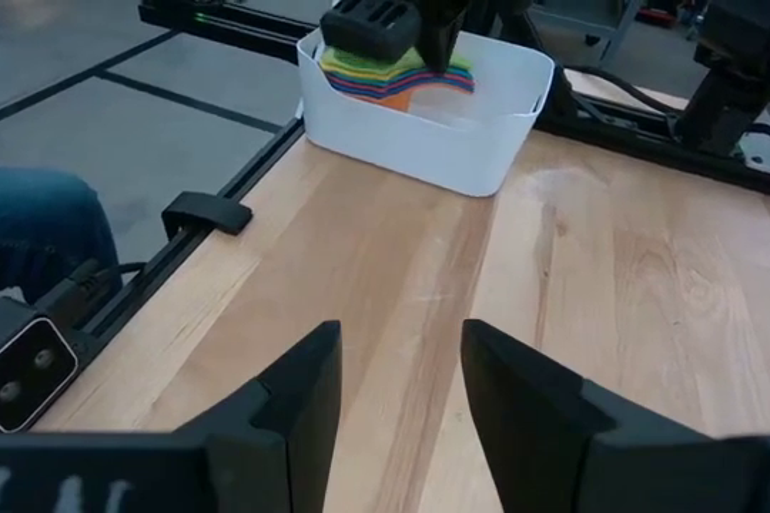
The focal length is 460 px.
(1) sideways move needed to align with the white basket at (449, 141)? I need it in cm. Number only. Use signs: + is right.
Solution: +6
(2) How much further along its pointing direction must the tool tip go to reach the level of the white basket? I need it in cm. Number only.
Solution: 26
